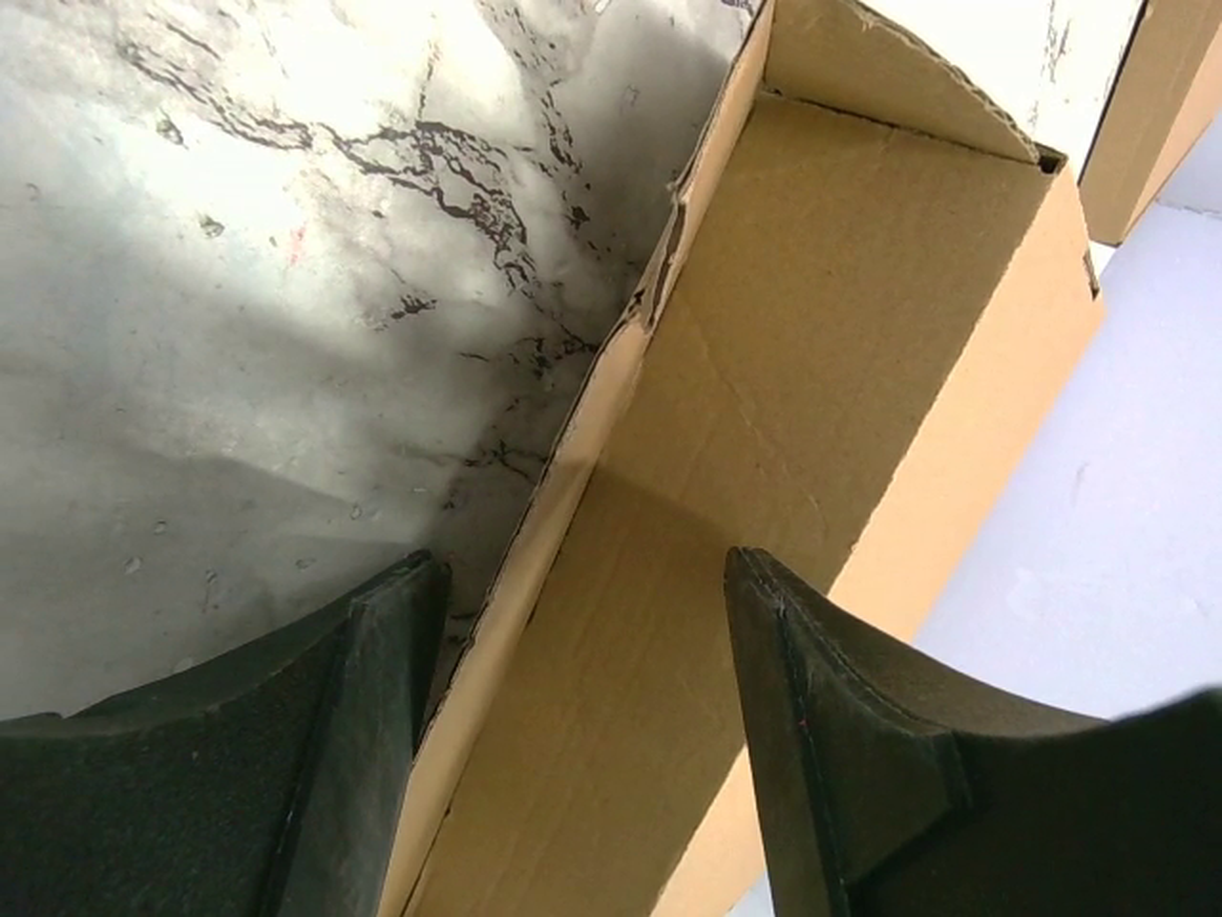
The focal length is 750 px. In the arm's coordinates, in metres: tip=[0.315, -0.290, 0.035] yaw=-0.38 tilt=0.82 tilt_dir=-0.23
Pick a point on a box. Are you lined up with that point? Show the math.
Box: at (863, 314)
Where the gripper would land if lowered straight down: (544, 533)
Gap right in the image ≈ 0.056 m
Gap up in the image ≈ 0.040 m
Image right, in the arm's axes = (cos(yaw), sin(yaw)) = (cos(-0.38), sin(-0.38)) = (0.929, -0.371)
Image up, in the arm's axes = (-sin(yaw), cos(yaw)) = (0.371, 0.929)
Move = gap right × image right + gap up × image up = 0.056 × (0.929, -0.371) + 0.040 × (0.371, 0.929) = (0.067, 0.016) m
New position = tip + move = (0.315, -0.290) + (0.067, 0.016) = (0.382, -0.274) m
Distance to move = √(0.067² + 0.016²) = 0.069 m
Lined up (within 0.02 m)? 0.069 ≥ 0.02, so no
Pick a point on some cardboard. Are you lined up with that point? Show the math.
Cardboard: at (1165, 104)
Where the gripper would land if lowered straight down: (544, 533)
Gap right in the image ≈ 0.393 m
Gap up in the image ≈ -0.003 m
Image right, in the arm's axes = (cos(yaw), sin(yaw)) = (cos(-0.38), sin(-0.38)) = (0.929, -0.371)
Image up, in the arm's axes = (-sin(yaw), cos(yaw)) = (0.371, 0.929)
Move = gap right × image right + gap up × image up = 0.393 × (0.929, -0.371) + (-0.003) × (0.371, 0.929) = (0.364, -0.149) m
New position = tip + move = (0.315, -0.290) + (0.364, -0.149) = (0.679, -0.439) m
Distance to move = √(0.364² + (-0.149)²) = 0.393 m
Lined up (within 0.02 m)? 0.393 ≥ 0.02, so no
